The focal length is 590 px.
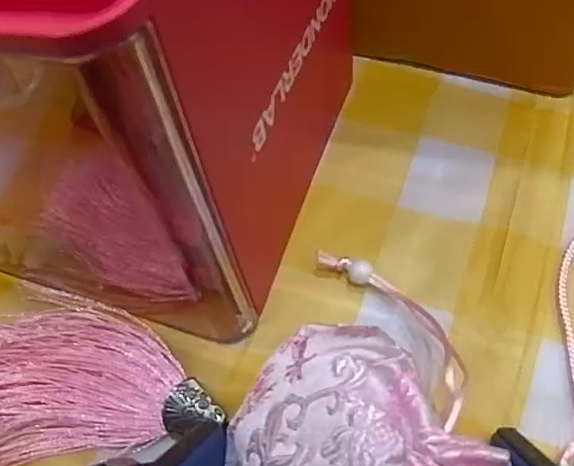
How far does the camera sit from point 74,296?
0.586 ft

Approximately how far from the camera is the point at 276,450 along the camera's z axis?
0.12m

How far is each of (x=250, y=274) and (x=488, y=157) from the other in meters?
0.09

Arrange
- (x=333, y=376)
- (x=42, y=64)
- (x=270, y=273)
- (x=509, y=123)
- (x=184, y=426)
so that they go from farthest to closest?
(x=509, y=123) > (x=270, y=273) > (x=184, y=426) > (x=333, y=376) > (x=42, y=64)

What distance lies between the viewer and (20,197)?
0.431ft

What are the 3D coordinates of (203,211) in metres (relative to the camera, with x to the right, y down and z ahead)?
(-0.017, -0.004, 0.119)

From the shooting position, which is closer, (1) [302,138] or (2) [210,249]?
(2) [210,249]

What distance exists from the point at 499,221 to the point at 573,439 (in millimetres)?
71

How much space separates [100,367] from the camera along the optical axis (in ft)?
0.53

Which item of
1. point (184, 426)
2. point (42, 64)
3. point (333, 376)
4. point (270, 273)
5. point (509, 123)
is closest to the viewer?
point (42, 64)

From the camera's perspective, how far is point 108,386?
0.16 metres

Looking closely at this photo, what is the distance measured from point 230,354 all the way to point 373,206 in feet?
0.21

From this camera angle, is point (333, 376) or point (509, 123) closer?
point (333, 376)

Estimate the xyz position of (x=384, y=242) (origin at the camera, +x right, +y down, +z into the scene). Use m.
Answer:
(0.029, 0.003, 0.178)

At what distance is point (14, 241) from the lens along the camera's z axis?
161mm

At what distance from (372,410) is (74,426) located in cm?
8.8

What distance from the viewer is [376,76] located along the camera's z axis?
212 mm

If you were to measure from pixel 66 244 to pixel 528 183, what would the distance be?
14.2 centimetres

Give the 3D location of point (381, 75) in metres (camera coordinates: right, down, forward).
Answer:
(0.034, -0.059, 0.212)

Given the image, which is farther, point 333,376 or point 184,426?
point 184,426

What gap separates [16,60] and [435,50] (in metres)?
0.16

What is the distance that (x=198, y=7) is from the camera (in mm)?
91

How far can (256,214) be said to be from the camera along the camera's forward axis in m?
0.14
